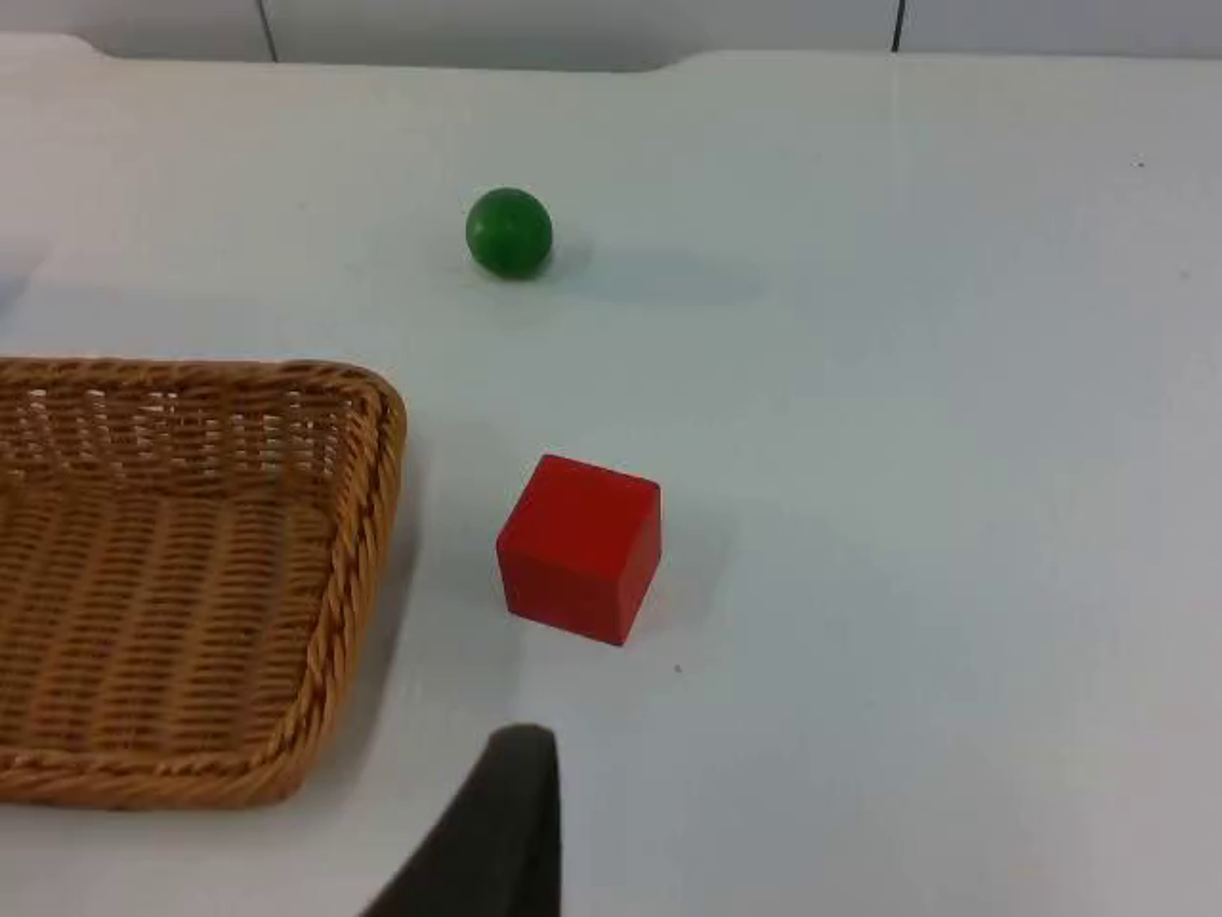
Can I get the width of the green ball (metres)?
0.042 meters
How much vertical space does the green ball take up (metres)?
0.040 meters
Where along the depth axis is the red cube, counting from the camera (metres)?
0.427 meters
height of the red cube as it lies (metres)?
0.049 meters
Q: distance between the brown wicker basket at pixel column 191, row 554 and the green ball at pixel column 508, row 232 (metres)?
0.220 meters
